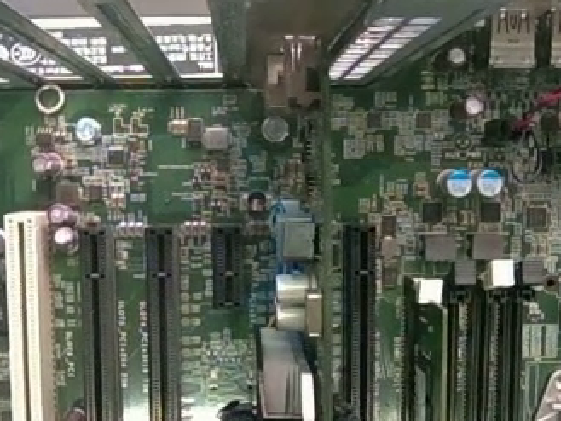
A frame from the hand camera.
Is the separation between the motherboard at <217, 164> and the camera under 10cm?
nope
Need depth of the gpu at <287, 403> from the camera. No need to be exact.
13cm
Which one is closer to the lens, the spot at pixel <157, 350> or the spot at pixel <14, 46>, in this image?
the spot at pixel <14, 46>
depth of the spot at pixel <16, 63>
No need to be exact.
17cm
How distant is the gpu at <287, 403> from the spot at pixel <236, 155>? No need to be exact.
10cm
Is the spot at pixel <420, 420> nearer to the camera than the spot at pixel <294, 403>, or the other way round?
the spot at pixel <294, 403>
